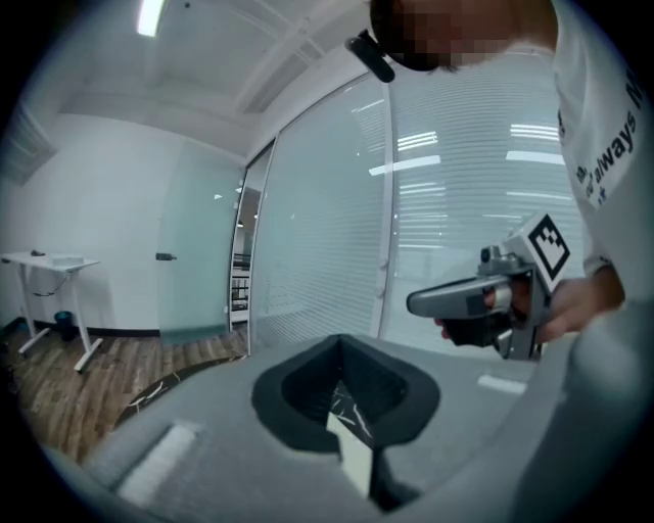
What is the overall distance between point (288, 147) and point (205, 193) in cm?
123.9

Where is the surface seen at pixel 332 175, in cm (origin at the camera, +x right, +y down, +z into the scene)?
(0.2, -41.4, 70.4)

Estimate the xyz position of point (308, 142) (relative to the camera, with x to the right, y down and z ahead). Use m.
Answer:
(-0.158, -0.770, 0.870)

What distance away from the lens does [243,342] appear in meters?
1.656

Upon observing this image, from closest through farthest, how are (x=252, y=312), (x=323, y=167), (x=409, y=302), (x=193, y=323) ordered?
(x=409, y=302), (x=323, y=167), (x=252, y=312), (x=193, y=323)

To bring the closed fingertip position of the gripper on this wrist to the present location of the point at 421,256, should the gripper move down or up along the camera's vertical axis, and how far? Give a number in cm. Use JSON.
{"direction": "up", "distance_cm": 6.0}

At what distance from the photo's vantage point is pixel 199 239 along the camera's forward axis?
4.839 feet

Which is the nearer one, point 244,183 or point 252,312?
point 252,312

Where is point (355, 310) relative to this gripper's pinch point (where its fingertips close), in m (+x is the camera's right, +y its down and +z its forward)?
(0.082, 0.145, 0.472)

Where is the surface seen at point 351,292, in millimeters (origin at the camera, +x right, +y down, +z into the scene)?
(75, 133, 599)

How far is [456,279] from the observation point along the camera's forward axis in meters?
0.376

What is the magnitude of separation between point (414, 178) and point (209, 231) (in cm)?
207.3

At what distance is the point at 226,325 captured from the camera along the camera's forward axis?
1.796 metres

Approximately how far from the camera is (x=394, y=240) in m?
0.499

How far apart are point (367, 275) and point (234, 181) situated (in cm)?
211.3

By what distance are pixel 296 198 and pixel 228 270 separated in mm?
1560

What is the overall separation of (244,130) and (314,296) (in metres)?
2.710

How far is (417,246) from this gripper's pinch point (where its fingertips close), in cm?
44.2

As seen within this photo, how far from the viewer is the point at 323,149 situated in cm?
76.7

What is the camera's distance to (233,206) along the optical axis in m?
1.754

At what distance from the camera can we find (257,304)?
3.680 feet

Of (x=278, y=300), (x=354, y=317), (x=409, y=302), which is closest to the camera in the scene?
(x=409, y=302)

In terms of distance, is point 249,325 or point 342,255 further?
point 249,325

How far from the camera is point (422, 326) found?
1.388ft

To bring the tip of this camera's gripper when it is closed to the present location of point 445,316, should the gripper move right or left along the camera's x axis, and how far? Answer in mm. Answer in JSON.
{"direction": "right", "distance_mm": 93}

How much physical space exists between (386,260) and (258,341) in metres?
1.187

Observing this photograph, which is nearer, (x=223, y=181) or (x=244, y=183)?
(x=223, y=181)
